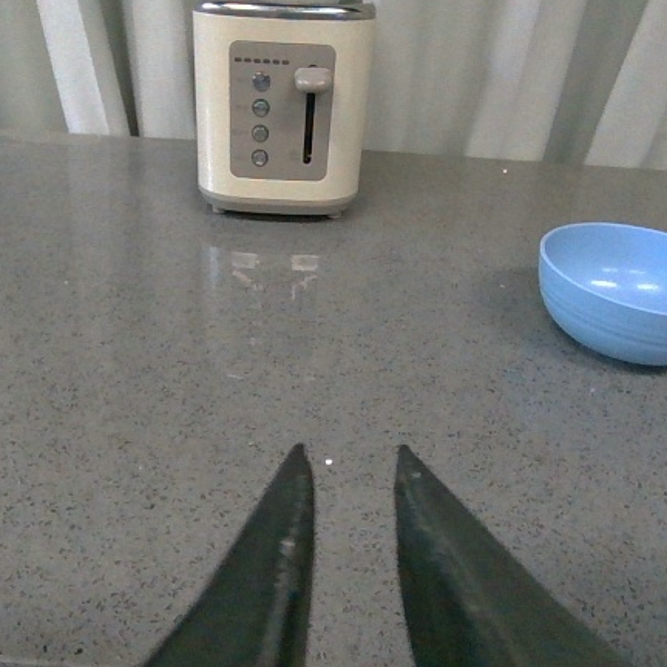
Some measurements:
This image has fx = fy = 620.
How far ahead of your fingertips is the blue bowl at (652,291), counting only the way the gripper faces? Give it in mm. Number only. 335
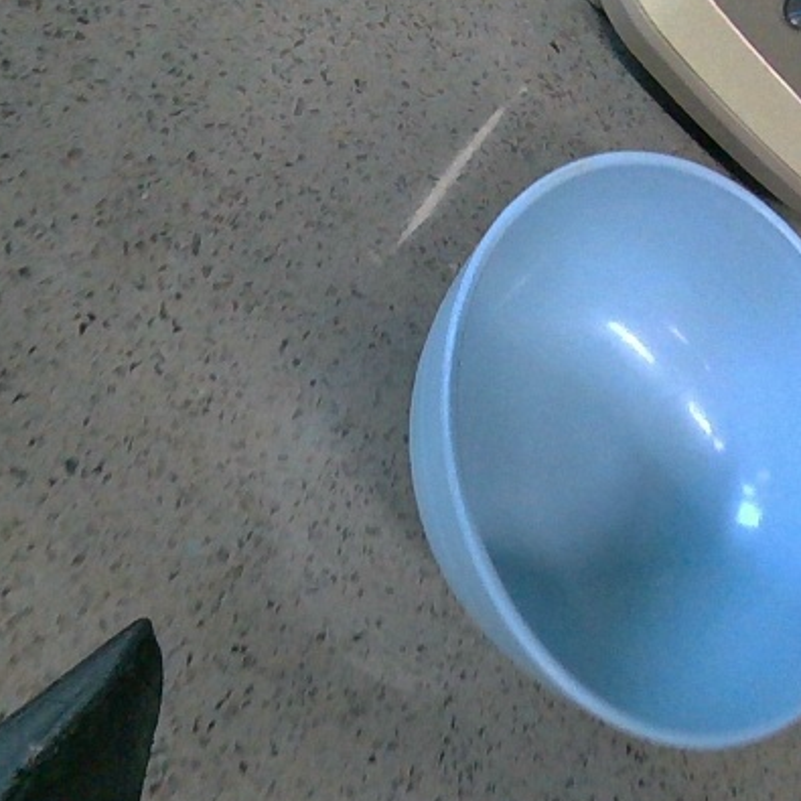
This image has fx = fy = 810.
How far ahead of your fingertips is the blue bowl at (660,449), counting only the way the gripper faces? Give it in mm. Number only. 127
